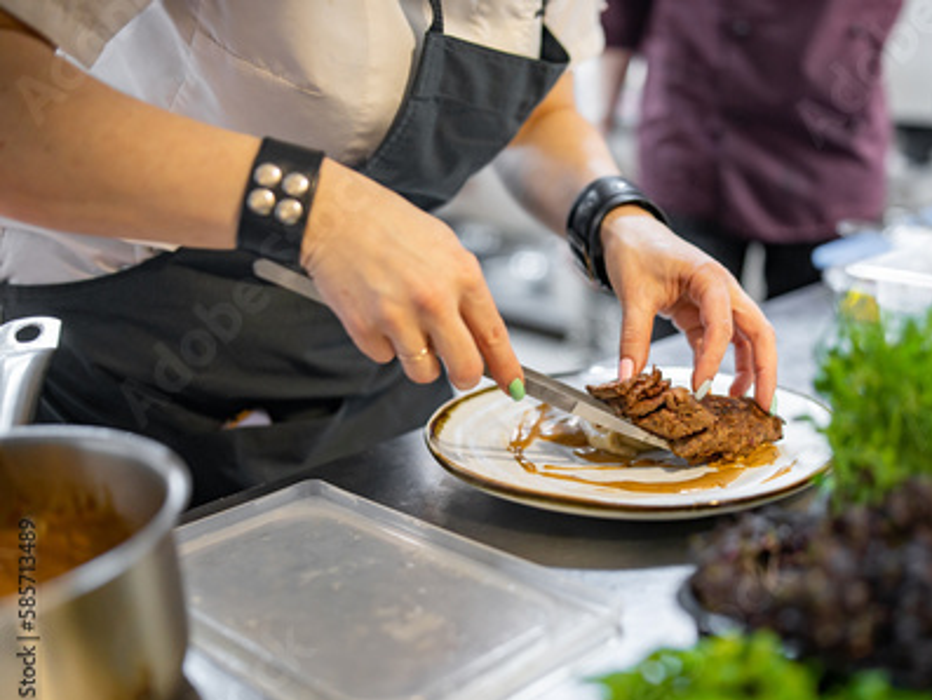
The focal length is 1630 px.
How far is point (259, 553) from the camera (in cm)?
97.6
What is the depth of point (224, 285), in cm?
124.5
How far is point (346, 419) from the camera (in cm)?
133.1
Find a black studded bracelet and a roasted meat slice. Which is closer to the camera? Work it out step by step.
Black studded bracelet: at (278, 200), depth: about 98.9 cm
Roasted meat slice: at (691, 416), depth: about 108.8 cm
Compare the depths: 98.9 < 108.8
Answer: black studded bracelet
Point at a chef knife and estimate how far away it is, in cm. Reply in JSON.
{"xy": [536, 381], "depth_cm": 108.3}
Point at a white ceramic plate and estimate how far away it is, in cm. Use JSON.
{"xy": [620, 485], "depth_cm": 106.3}
